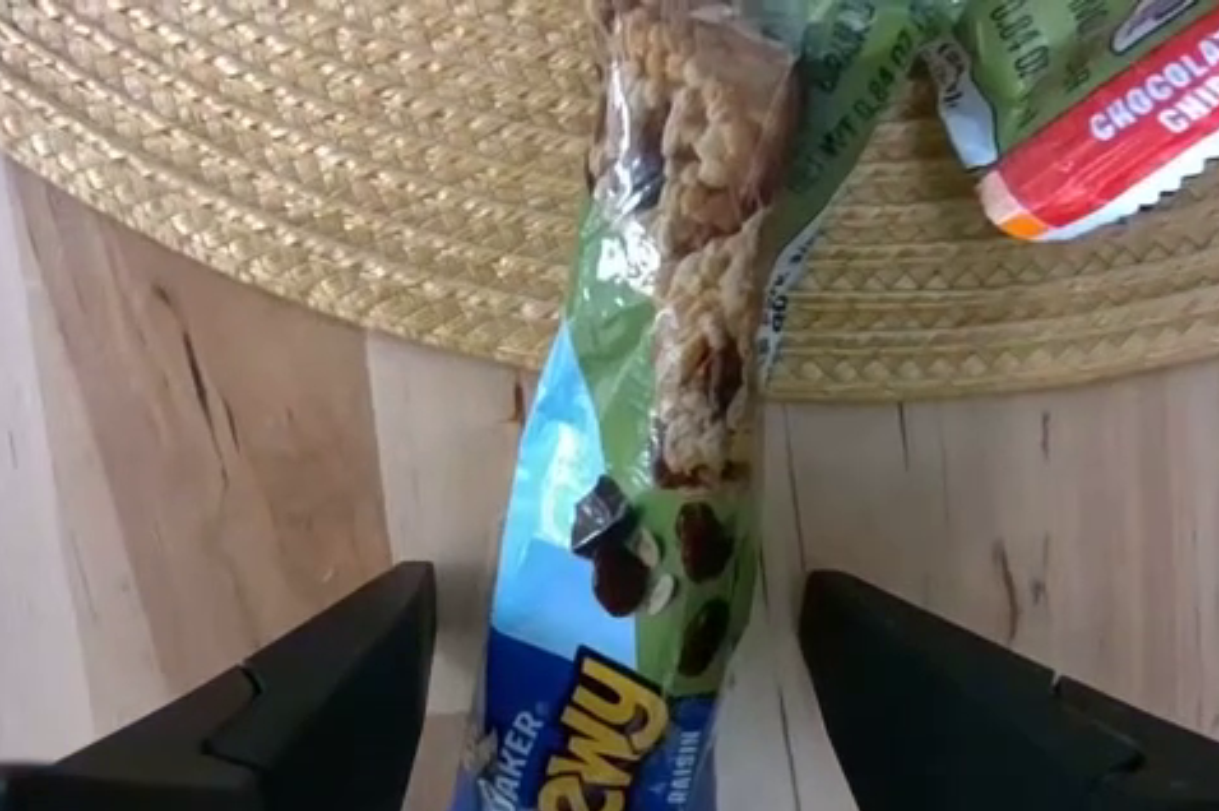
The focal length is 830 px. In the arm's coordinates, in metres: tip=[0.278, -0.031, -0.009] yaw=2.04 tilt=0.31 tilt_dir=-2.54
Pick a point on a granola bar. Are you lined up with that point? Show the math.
Granola bar: at (636, 513)
Spot straight below the gripper: (641, 609)
Offset right in the picture: about -0.001 m
Offset up in the picture: about 0.015 m
Picture right, in the arm's axes = (cos(yaw), sin(yaw)) = (cos(2.04), sin(2.04)) = (-0.452, 0.892)
Picture up, in the arm's axes = (-sin(yaw), cos(yaw)) = (-0.892, -0.452)
Move = offset right * picture right + offset up * picture up = -0.001 * (-0.452, 0.892) + 0.015 * (-0.892, -0.452) = (-0.013, -0.008) m
Goal = tip + move = (0.278, -0.031) + (-0.013, -0.008) = (0.265, -0.039) m
Distance to move = sqrt((-0.013)^2 + (-0.008)^2) = 0.015 m
Lined up (within 0.02 m)? 0.015 < 0.02, so yes
